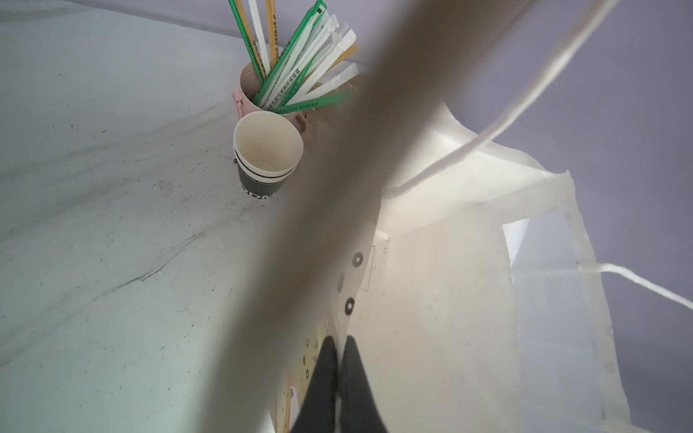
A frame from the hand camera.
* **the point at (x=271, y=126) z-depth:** 35 cm.
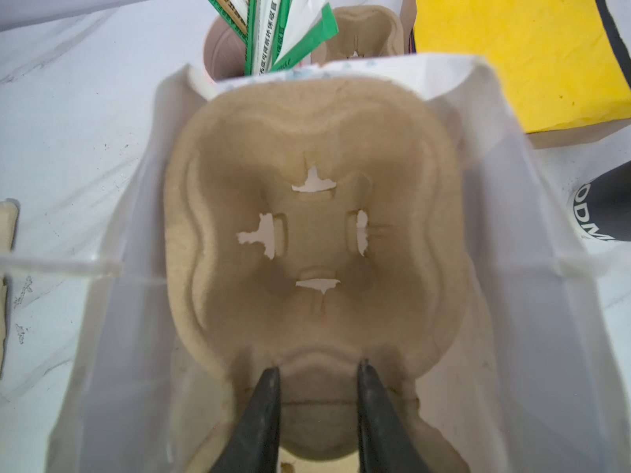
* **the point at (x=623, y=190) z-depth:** 23 cm.
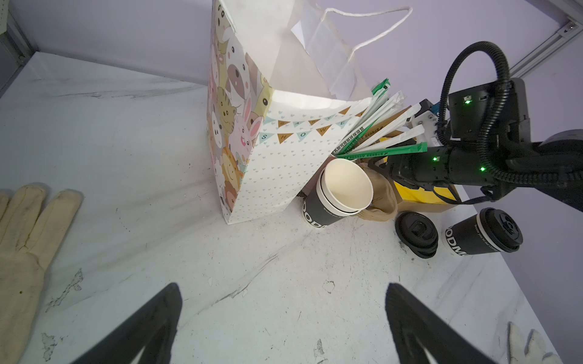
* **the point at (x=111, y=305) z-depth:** 27 cm.
